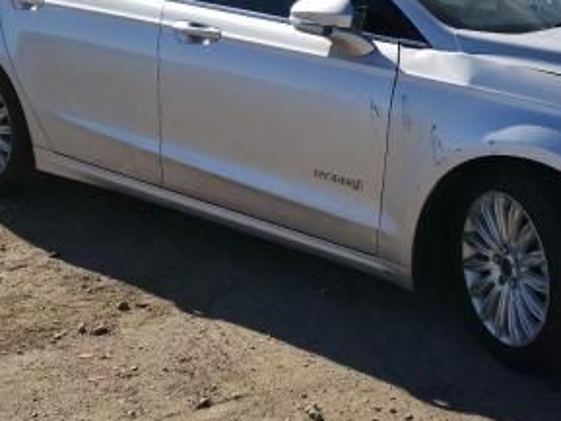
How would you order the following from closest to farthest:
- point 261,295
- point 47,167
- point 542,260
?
point 542,260 → point 261,295 → point 47,167

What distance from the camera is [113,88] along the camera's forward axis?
4.91 meters

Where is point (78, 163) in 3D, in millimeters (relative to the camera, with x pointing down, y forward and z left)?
(-219, 5244, 922)

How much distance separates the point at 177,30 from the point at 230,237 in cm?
108

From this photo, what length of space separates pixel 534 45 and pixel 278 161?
1.10 m

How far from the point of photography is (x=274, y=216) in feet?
14.4

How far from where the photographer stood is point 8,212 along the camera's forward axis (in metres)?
5.65

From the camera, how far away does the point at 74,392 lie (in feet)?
12.5

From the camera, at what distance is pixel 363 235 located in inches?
160

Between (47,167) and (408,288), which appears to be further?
(47,167)

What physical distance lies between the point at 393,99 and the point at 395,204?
37cm

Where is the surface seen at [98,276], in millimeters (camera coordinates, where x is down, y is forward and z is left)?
(272, 4817, 759)

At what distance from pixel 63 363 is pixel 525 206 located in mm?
1694

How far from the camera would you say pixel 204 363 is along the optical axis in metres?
3.97

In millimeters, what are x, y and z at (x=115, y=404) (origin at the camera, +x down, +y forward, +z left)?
(617, 3703, 522)

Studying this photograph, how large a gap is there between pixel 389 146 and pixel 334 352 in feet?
2.52

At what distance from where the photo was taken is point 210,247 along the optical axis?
5.11m

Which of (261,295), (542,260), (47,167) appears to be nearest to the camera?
(542,260)

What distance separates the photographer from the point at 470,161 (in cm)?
369

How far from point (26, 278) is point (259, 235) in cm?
102

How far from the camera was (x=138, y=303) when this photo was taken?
4.52 m

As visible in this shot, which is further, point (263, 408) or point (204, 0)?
point (204, 0)
